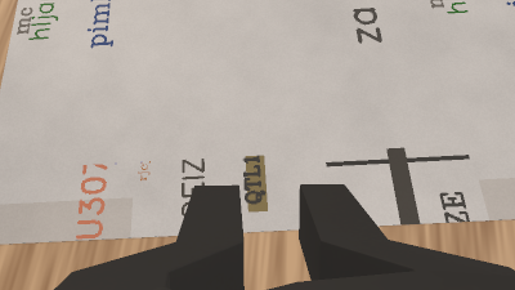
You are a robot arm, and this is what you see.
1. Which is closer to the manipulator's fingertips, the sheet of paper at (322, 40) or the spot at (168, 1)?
Looks like the sheet of paper.
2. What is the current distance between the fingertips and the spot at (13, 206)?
I estimate 13 centimeters.
